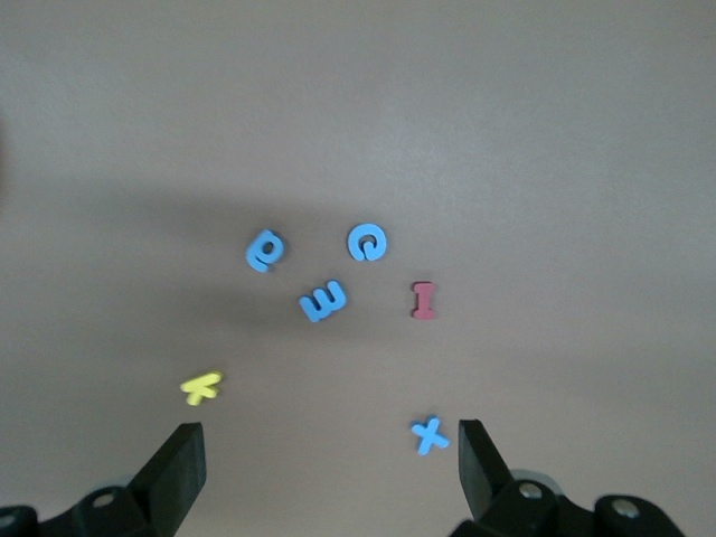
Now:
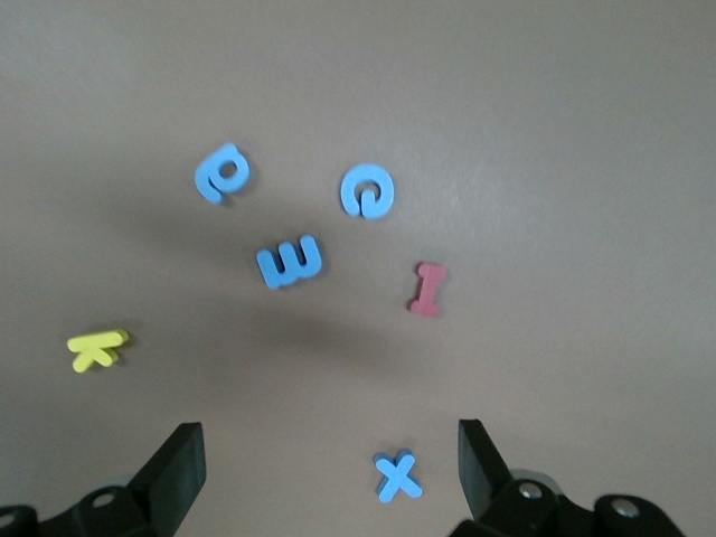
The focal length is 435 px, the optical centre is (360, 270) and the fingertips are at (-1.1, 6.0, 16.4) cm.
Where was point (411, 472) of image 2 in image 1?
[438, 430]
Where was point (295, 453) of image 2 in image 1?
[353, 432]
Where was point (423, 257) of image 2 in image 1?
[416, 279]
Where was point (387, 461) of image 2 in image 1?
[419, 425]
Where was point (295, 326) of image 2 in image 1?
[335, 344]
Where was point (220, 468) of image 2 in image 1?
[304, 452]
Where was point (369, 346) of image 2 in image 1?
[389, 347]
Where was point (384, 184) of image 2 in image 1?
[377, 234]
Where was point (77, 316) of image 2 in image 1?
[184, 367]
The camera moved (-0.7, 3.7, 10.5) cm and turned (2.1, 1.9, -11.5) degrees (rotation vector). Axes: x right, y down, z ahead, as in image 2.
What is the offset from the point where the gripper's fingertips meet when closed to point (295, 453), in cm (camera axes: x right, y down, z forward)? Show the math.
Same point in image 1: (353, 432)
Lens distortion: small
Corrected for the turn = (353, 432) rotated by (-2.1, -1.9, 11.5) degrees = (304, 445)
Disparity in x = 304 − 295 = 9 px, too small to triangulate
Depth by eye ≈ 28.5 cm
Right of the camera = (x − centre x) × depth ÷ focal length = (295 − 360) × 28.5 ÷ 435 = -4.3 cm
Down from the camera = (y − centre y) × depth ÷ focal length = (453 − 270) × 28.5 ÷ 435 = 12.0 cm
From the fingertips = (right, down, depth) − fingertips = (-4.3, 12.0, 28.5) − (-1.1, 6.0, 16.4) = (-3.2, 6.0, 12.1) cm
If I closed now, would that point be between the fingertips? no
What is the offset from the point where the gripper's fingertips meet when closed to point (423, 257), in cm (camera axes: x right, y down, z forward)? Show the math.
Same point in image 1: (416, 279)
Lens distortion: small
Corrected for the turn = (416, 279) rotated by (-2.1, -1.9, 11.5) degrees = (397, 304)
Disparity in y = 304 − 257 = 47 px
Pixels from centre = 304 − 270 = 34 px
Depth = (focal length × move down − pixels from centre × move ahead) ÷ disparity = (435 × 3.7 − 34 × 10.5) ÷ 47 = (1609.5 − 357) ÷ 47 = 1252.5 ÷ 47 = 26.6 cm
Right of the camera = (x − centre x) × depth ÷ focal length = (423 − 360) × 26.6 ÷ 435 = 3.9 cm
Down from the camera = (y − centre y) × depth ÷ focal length = (257 − 270) × 26.6 ÷ 435 = -0.8 cm
From the fingertips = (right, down, depth) − fingertips = (3.9, -0.8, 26.6) − (-1.1, 6.0, 16.4) = (5.0, -6.8, 10.2) cm
If I closed now, would that point be between the fingertips? no
